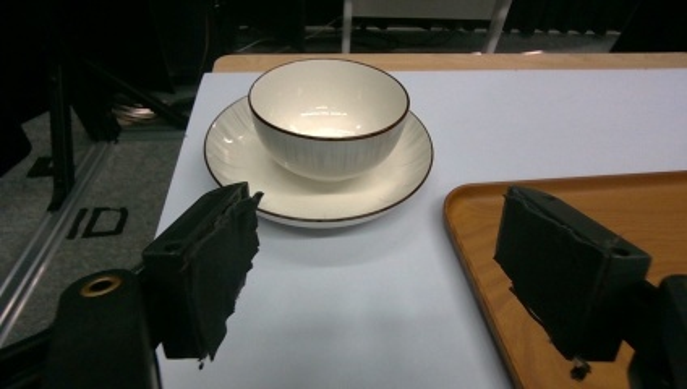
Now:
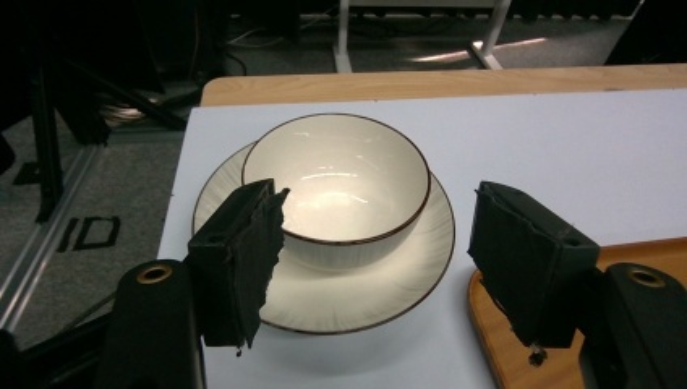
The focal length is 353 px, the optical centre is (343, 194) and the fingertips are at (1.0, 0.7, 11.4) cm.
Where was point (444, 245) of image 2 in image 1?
[422, 168]
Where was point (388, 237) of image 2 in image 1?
[369, 137]
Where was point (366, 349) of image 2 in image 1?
[352, 251]
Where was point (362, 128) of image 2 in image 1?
[354, 72]
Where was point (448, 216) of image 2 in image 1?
[427, 148]
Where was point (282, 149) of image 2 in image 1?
[282, 89]
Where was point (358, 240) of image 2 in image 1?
[345, 137]
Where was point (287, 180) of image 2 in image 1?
[287, 117]
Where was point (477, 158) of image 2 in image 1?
[459, 115]
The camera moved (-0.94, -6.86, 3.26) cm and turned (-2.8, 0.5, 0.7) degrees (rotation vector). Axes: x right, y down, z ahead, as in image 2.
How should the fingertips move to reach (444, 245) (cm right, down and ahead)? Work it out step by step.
In image 1: (422, 168)
Lens distortion: small
With the camera's turn undone = (422, 168) rotated by (2.8, -0.5, -0.7) degrees = (419, 150)
Disparity in y = 150 - 245 = -95 px
Pixels from centre = 150 - 194 = -44 px
Depth = (focal length · move down - pixels from centre · move ahead) / disparity = (353 · (-6.86) - (-44) · 3.26) / (-95) = (-2421.58 - (-143.44)) / (-95) = -2278.14 / (-95) = 24.0 cm
Right of the camera = (x - centre x) · depth / focal length = (444 - 343) · 24.0 / 353 = 6.9 cm
Down from the camera = (y - centre y) · depth / focal length = (245 - 194) · 24.0 / 353 = 3.5 cm
Offset = (right, down, depth) - fingertips = (6.9, 3.5, 24.0) - (1.0, 0.7, 11.4) = (5.9, 2.8, 12.6) cm
Between the fingers? no
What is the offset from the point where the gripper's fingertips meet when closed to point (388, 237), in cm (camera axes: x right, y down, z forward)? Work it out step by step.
In image 1: (369, 137)
Lens distortion: small
With the camera's turn undone = (369, 137) rotated by (2.8, -0.5, -0.7) degrees = (365, 119)
Disparity in y = 119 - 237 = -118 px
Pixels from centre = 119 - 194 = -75 px
Depth = (focal length · move down - pixels from centre · move ahead) / disparity = (353 · (-6.86) - (-75) · 3.26) / (-118) = (-2421.58 - (-244.5)) / (-118) = -2177.08 / (-118) = 18.4 cm
Right of the camera = (x - centre x) · depth / focal length = (388 - 343) · 18.4 / 353 = 2.3 cm
Down from the camera = (y - centre y) · depth / focal length = (237 - 194) · 18.4 / 353 = 2.2 cm
Offset = (right, down, depth) - fingertips = (2.3, 2.2, 18.4) - (1.0, 0.7, 11.4) = (1.3, 1.5, 7.0) cm
Between the fingers? no
